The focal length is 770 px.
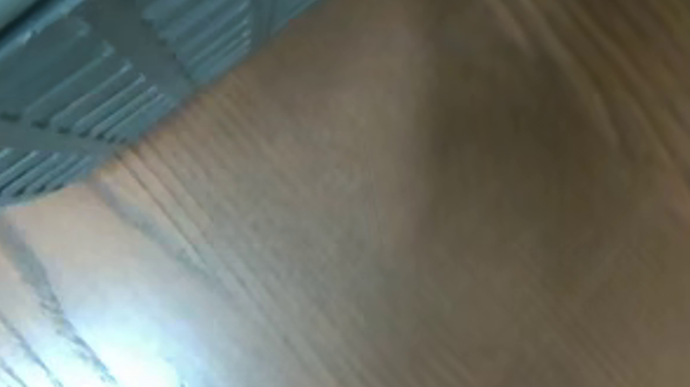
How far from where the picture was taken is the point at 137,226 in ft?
1.16

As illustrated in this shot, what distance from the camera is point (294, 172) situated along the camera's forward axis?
35.8cm

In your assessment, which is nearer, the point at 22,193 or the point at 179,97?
the point at 22,193

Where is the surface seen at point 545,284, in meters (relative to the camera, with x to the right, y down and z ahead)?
(0.096, 0.044, 0.361)

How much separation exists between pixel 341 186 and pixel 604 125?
13.1cm

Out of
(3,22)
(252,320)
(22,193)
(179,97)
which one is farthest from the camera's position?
(252,320)

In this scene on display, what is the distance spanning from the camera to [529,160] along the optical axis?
0.36 meters

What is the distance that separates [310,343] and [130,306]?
85 mm

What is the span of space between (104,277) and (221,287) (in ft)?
0.17

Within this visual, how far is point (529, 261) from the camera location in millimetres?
361

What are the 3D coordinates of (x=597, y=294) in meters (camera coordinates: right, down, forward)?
(0.122, 0.049, 0.362)

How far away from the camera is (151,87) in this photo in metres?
0.25

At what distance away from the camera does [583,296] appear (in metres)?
0.36

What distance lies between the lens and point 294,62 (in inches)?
14.17

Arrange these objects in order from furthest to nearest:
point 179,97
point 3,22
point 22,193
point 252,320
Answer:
1. point 252,320
2. point 179,97
3. point 22,193
4. point 3,22

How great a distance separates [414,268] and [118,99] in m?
0.17

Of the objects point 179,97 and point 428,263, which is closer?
point 179,97

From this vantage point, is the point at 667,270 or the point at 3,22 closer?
the point at 3,22

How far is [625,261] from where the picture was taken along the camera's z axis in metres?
0.36

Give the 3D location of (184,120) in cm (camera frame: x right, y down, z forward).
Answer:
(-7.4, -3.3, 35.6)

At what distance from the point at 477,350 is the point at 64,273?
0.20m

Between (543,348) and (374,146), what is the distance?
0.13m

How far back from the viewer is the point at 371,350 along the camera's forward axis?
35.6 centimetres
